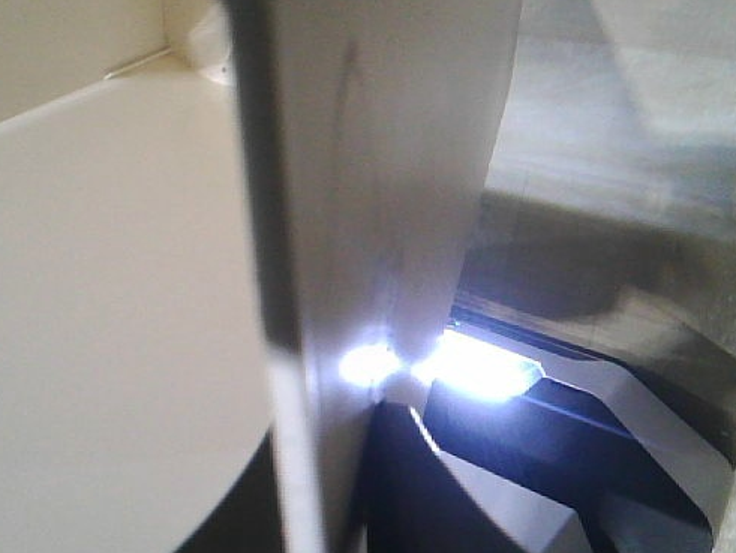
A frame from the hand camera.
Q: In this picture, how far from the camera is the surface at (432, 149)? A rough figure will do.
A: approximately 15 cm
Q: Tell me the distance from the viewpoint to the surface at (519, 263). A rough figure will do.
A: approximately 84 cm
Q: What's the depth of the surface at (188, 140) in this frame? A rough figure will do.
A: approximately 42 cm
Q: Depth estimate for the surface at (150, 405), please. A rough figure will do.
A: approximately 25 cm
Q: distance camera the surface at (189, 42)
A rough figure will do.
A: approximately 48 cm
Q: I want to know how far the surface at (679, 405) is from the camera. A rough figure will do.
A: approximately 79 cm
